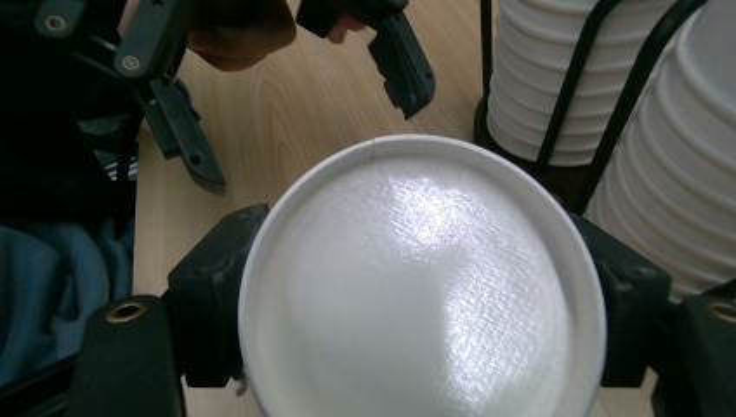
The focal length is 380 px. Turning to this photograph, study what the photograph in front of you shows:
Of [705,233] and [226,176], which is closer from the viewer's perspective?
[705,233]

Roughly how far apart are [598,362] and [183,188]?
0.984 ft

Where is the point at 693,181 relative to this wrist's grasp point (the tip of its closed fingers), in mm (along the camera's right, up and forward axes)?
(97, 15, 9)

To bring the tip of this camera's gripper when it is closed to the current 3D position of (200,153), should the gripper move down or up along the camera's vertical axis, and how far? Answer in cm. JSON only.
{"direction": "up", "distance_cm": 2.5}

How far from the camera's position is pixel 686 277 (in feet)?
0.48

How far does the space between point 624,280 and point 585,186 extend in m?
0.14

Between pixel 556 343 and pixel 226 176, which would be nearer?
pixel 556 343

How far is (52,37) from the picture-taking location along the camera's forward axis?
4.91 inches

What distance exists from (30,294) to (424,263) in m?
0.27

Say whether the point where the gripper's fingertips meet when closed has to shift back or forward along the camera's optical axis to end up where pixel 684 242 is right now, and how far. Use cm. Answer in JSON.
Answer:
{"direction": "forward", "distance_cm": 2.4}

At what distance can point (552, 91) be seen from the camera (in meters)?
0.19

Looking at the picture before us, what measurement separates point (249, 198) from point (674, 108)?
9.70 inches

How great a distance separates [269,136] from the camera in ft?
1.02

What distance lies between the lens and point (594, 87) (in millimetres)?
180

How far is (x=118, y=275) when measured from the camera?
0.870ft

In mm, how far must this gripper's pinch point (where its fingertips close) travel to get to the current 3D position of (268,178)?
196

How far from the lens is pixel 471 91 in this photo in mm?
300

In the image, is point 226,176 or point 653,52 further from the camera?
point 226,176

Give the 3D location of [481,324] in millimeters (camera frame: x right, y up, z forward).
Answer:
(22, -23, 73)

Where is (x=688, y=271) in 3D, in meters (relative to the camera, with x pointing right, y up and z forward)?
(0.123, -0.024, 0.143)

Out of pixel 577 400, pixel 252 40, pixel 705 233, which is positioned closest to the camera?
pixel 577 400

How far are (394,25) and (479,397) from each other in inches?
5.72

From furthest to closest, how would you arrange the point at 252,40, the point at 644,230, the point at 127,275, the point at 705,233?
the point at 127,275 → the point at 252,40 → the point at 644,230 → the point at 705,233

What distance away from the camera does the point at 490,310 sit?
7.4cm

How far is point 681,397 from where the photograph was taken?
61 millimetres

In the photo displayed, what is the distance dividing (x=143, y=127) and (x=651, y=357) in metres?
0.40

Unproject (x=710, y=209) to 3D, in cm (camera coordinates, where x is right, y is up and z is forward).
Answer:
(11.2, 0.0, 12.2)
